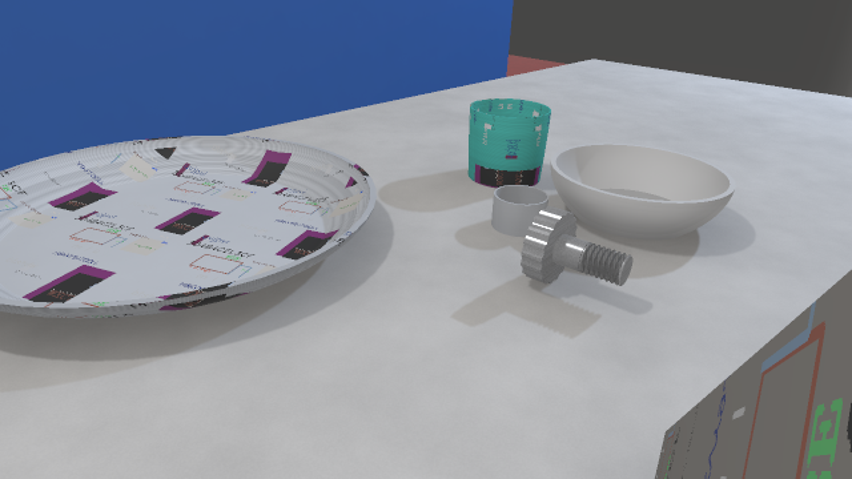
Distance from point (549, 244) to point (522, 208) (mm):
62 mm
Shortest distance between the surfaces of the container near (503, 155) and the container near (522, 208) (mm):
44 mm
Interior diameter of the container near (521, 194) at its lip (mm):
31 mm
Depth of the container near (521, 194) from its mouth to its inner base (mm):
16 mm
